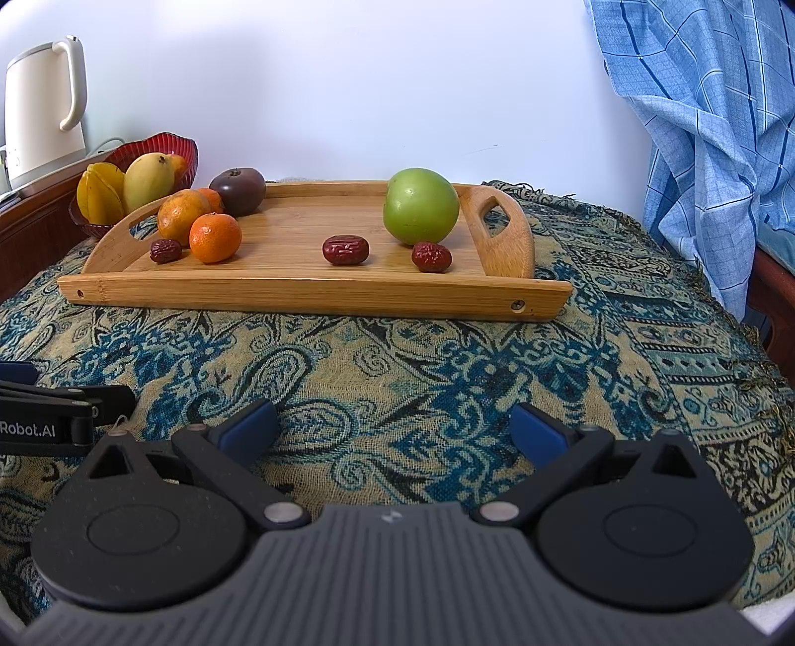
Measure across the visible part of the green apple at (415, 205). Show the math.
Actual size ≈ 5.3 cm
Opposite edges: (385, 200), (457, 214)
Size in pixels = √((457 − 385)² + (214 − 200)²) = 73 px
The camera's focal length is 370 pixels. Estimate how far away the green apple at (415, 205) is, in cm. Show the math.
Distance from the camera = focal length × actual size ÷ size in pixels = 370 × 5.3 ÷ 73 = 26.9 cm
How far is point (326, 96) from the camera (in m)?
0.538
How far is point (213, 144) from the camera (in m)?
0.588
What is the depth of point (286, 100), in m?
0.543
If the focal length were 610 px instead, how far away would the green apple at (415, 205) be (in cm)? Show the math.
Distance from the camera = focal length × actual size ÷ size in pixels = 610 × 5.3 ÷ 73 = 44.3 cm
